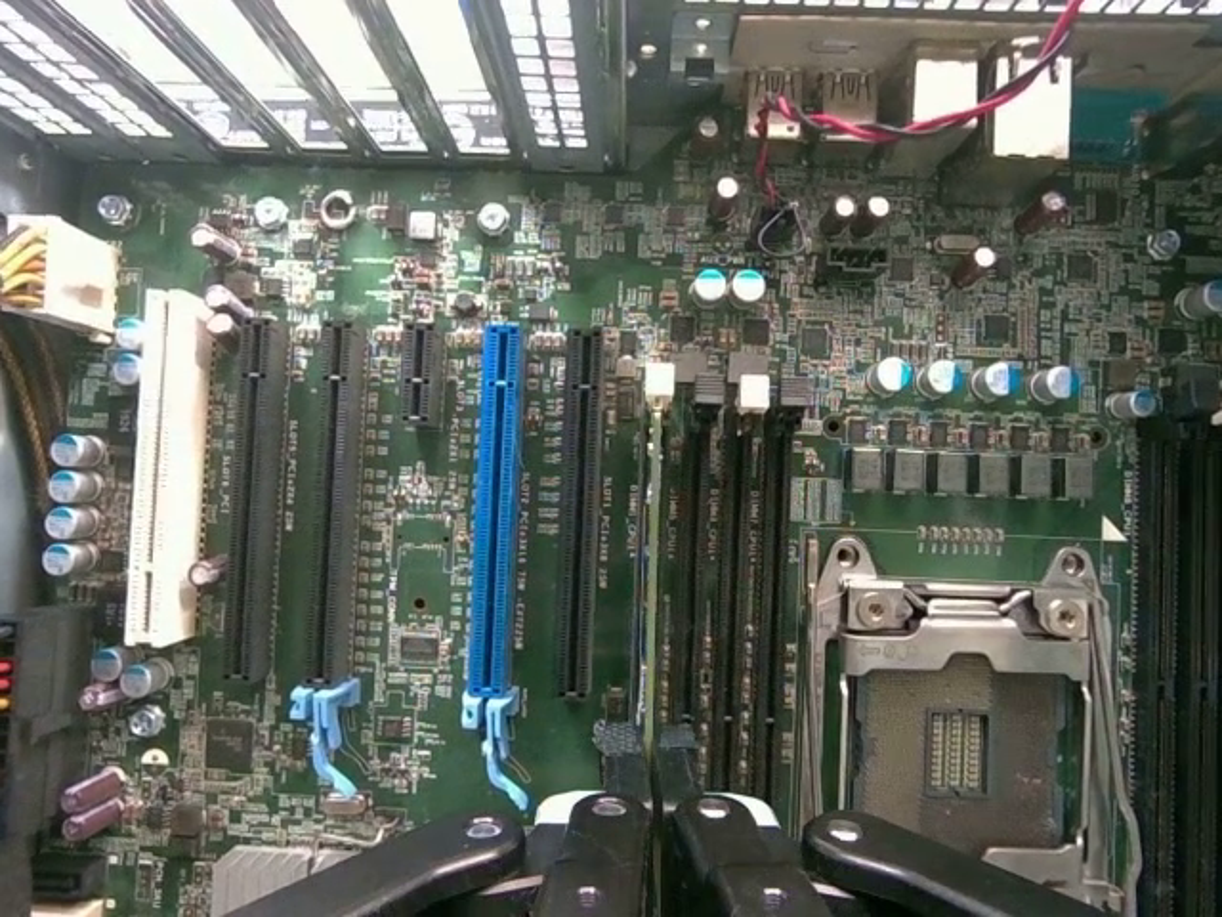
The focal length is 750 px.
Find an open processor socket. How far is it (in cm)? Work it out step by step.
Position in the image: (955, 715)
Edge pixels: (807, 717), (1116, 723)
Apparent size = sqrt((1116 - 807)^2 + (723 - 717)^2) = 309 px
Actual size ≈ 7.5 cm
Depth = focal length * actual size / apparent size = 750 * 7.5 / 309 = 18.2 cm
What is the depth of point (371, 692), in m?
0.19
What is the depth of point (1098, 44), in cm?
16.3
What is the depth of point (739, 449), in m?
0.19
